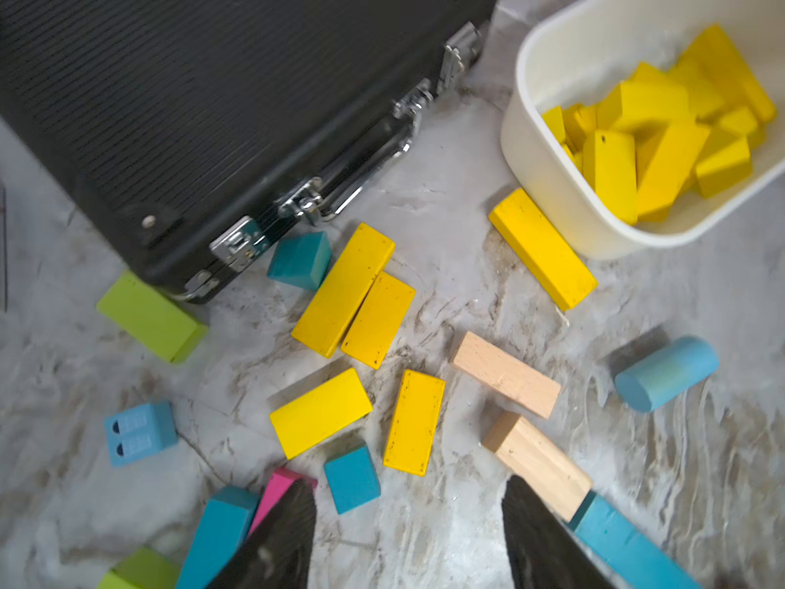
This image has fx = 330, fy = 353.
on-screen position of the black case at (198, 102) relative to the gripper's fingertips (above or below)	Above.
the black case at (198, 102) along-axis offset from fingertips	16 centimetres.
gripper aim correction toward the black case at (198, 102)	Left by 12 centimetres / up by 10 centimetres.
